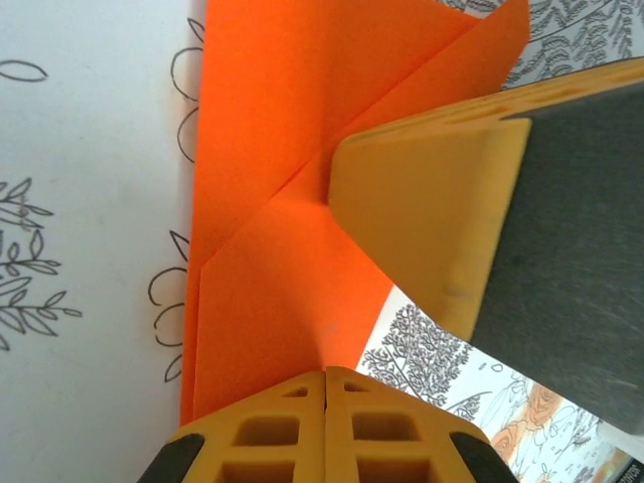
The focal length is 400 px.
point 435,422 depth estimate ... 66 mm
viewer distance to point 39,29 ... 55 mm
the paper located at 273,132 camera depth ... 76 mm
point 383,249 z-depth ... 73 mm
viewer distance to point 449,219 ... 60 mm
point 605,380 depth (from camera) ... 56 mm
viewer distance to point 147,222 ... 69 mm
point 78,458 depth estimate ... 73 mm
